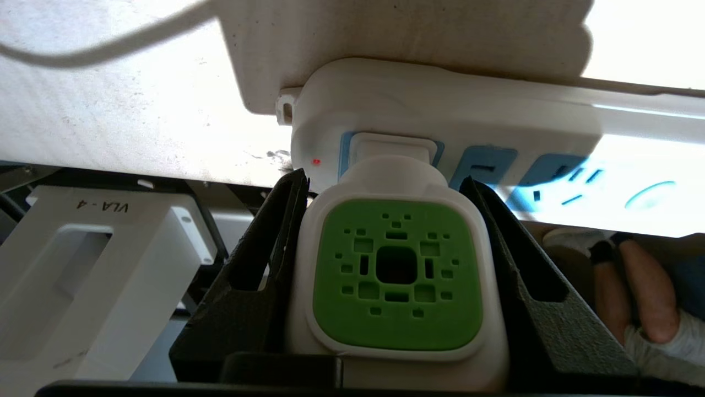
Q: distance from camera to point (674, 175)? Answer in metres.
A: 0.116 m
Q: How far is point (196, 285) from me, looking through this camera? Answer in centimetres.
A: 45.6 cm
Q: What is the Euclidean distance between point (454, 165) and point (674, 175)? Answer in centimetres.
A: 7.2 cm
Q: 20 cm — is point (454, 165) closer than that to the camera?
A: Yes
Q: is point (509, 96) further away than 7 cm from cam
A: Yes
